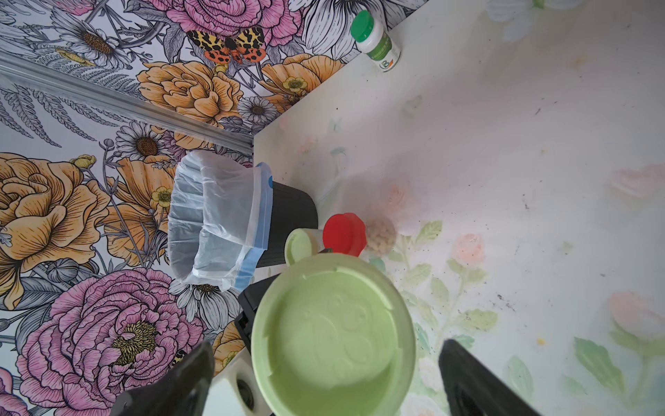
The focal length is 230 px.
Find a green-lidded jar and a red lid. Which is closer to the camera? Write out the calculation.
Green-lidded jar: at (375, 44), depth ≈ 41.1 cm
Red lid: at (345, 239), depth ≈ 35.5 cm
Depths: 35.5 < 41.1
Closer: red lid
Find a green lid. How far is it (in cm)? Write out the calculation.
Location: (333, 340)
Edge pixels: (251, 334), (414, 334)
Span in pixels = 414 − 251 = 163 px
Real span ≈ 7.5 cm
Depth = focal length × real span / span in pixels = 230 × 7.5 / 163 = 10.6 cm
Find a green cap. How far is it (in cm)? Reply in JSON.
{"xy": [363, 22], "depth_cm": 39.3}
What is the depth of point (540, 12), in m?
0.316
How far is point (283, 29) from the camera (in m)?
0.482
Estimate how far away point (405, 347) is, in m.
0.104
